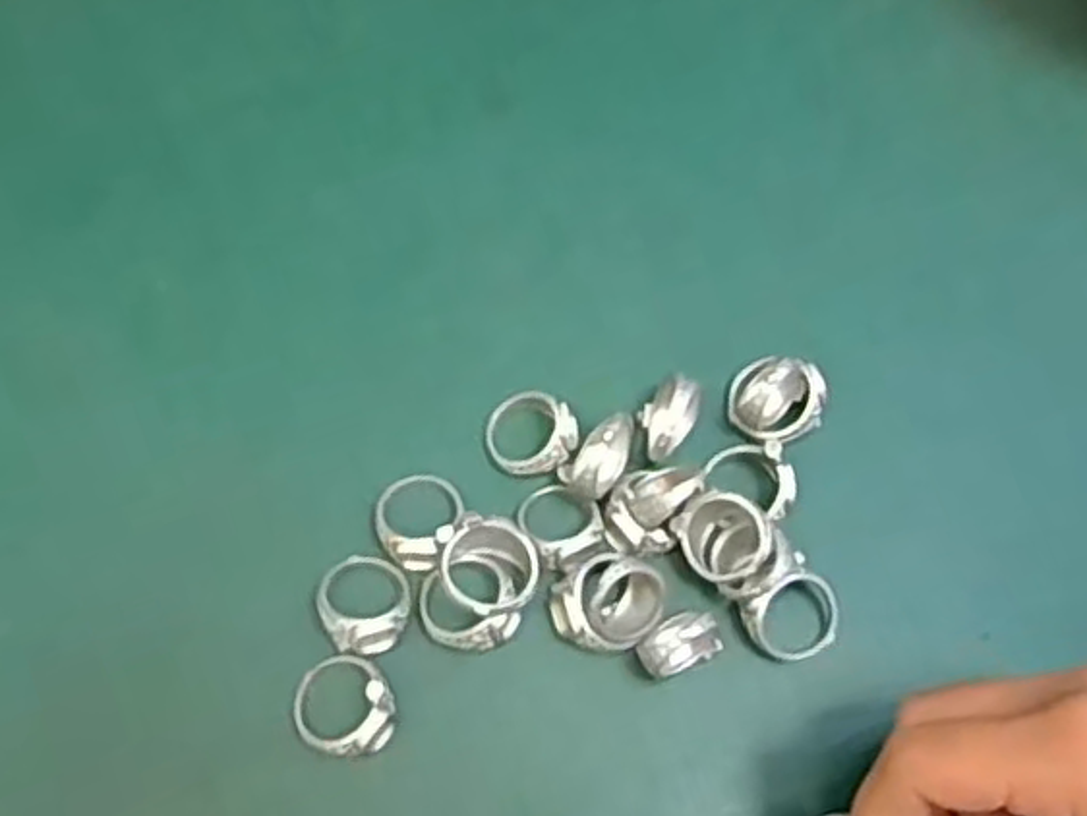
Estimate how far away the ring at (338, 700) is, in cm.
29.8
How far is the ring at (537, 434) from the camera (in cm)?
32.1
